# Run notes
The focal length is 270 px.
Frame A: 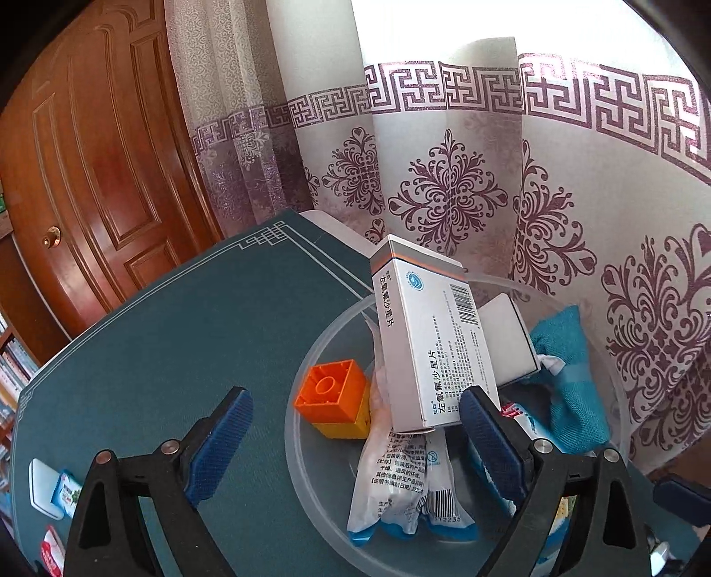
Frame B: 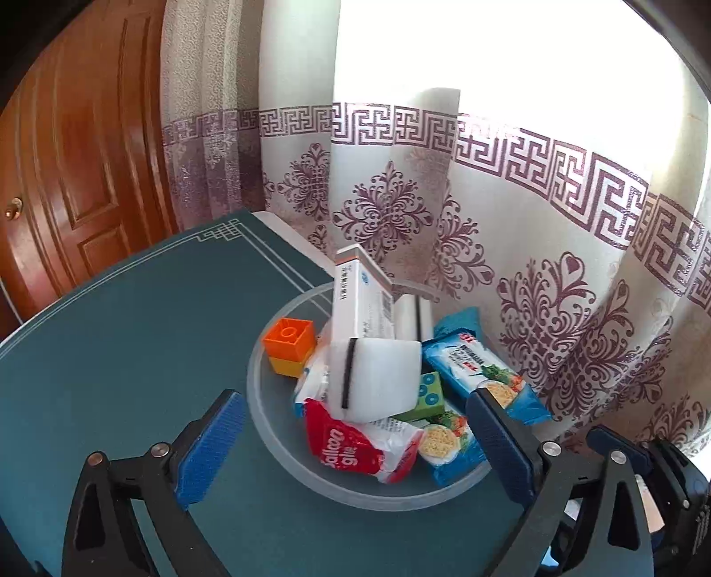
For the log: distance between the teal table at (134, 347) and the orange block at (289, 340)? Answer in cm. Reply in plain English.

From the teal table at (134, 347) to the orange block at (289, 340) it is 20.4 cm.

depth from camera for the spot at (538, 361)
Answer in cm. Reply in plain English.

Measured from the camera, the spot at (538, 361) is 18.4 cm away.

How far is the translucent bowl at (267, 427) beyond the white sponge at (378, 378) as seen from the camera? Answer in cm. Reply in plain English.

The depth offset of the translucent bowl at (267, 427) relative to the white sponge at (378, 378) is 2.8 cm.

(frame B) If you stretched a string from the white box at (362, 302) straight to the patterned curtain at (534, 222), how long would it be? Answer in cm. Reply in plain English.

The distance of the white box at (362, 302) from the patterned curtain at (534, 222) is about 14.9 cm.

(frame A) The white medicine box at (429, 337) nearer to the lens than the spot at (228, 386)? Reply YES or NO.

YES.

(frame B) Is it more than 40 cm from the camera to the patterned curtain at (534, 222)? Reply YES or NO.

NO.

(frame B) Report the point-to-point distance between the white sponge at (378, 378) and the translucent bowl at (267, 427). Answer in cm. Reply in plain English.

The Euclidean distance from the white sponge at (378, 378) to the translucent bowl at (267, 427) measures 8.9 cm.

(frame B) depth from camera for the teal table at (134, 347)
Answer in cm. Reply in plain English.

From the look of it, the teal table at (134, 347) is 23.4 cm from the camera.

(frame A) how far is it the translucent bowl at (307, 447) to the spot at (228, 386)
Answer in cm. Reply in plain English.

Between the translucent bowl at (307, 447) and the spot at (228, 386), the distance is 10.9 cm.

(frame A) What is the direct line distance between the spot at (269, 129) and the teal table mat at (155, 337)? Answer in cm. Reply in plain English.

Taking depth into account, the spot at (269, 129) and the teal table mat at (155, 337) are 36.8 cm apart.

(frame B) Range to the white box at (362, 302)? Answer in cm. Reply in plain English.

The white box at (362, 302) is at a depth of 19.5 cm.

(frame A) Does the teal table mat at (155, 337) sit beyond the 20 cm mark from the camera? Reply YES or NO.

YES.

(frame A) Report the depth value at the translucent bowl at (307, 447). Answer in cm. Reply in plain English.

The translucent bowl at (307, 447) appears at a camera distance of 13.8 cm.

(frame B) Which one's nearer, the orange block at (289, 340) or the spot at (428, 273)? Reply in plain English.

Of the orange block at (289, 340) and the spot at (428, 273), nearest the camera position is the orange block at (289, 340).

